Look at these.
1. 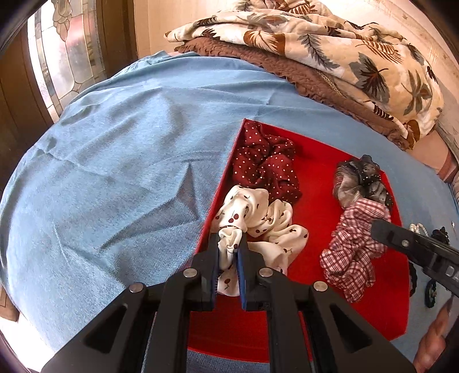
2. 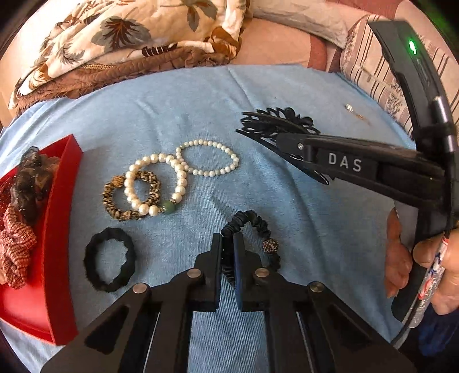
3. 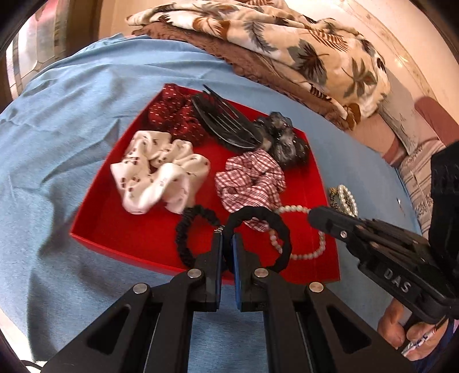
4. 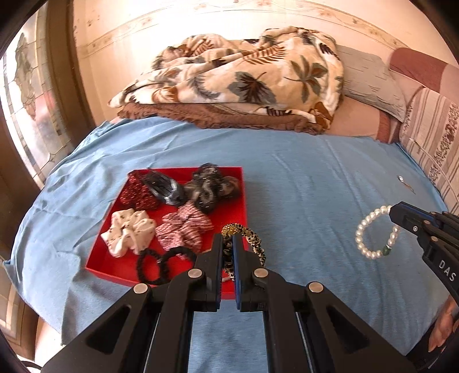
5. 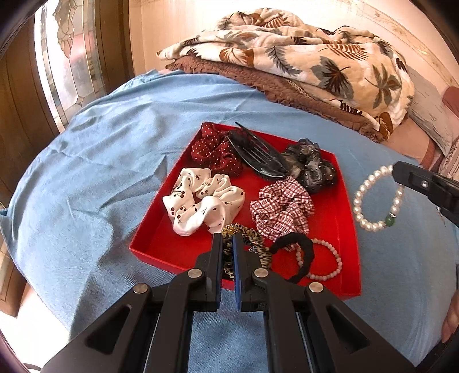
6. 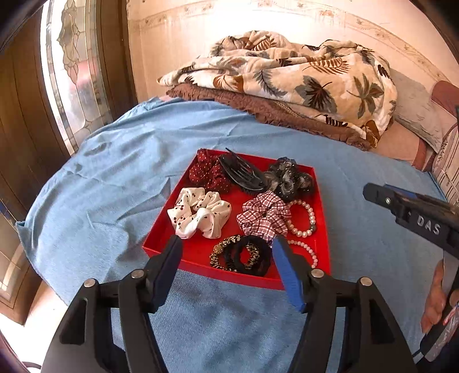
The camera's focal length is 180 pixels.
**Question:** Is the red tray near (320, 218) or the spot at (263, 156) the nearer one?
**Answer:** the red tray near (320, 218)

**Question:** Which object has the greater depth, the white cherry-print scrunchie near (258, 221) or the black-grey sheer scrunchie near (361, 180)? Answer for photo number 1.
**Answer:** the black-grey sheer scrunchie

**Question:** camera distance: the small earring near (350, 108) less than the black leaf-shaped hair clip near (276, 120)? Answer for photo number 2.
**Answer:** nope

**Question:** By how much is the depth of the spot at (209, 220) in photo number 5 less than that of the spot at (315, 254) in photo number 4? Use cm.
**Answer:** 6.2 cm

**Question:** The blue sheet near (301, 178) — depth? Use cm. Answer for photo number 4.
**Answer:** 36.5 cm

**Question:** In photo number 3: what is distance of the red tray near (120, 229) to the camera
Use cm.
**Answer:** 12.5 cm

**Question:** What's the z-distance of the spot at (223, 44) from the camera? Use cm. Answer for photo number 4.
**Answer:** 55.3 cm

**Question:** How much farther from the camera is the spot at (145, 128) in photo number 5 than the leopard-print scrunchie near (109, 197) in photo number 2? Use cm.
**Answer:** 17.2 cm

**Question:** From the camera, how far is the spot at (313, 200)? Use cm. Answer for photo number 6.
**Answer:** 28.8 cm

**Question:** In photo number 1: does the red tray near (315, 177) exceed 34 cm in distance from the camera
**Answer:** nope

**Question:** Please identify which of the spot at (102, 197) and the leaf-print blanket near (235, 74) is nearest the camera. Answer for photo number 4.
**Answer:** the spot at (102, 197)

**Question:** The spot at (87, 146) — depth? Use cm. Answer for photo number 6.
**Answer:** 43.4 cm

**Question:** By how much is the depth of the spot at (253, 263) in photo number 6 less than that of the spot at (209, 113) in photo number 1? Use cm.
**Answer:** 6.6 cm

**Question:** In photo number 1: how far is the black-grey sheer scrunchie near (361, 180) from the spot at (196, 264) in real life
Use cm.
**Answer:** 19.5 cm

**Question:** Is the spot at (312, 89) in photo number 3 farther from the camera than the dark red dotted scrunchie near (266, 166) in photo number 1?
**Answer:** yep

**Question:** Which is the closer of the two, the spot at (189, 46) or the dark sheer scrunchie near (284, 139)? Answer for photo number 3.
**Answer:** the dark sheer scrunchie near (284, 139)

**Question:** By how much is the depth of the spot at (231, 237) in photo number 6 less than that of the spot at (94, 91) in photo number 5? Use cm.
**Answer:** 39.3 cm

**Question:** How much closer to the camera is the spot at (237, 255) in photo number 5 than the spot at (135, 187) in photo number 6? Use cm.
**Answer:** 22.0 cm

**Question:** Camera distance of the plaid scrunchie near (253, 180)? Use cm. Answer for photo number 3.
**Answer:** 17.4 cm

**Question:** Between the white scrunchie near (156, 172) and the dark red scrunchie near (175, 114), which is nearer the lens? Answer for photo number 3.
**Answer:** the white scrunchie

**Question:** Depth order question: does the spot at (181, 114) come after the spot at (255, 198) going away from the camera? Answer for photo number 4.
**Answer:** yep

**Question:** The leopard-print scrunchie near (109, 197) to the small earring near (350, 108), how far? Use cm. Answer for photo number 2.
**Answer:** 45.4 cm

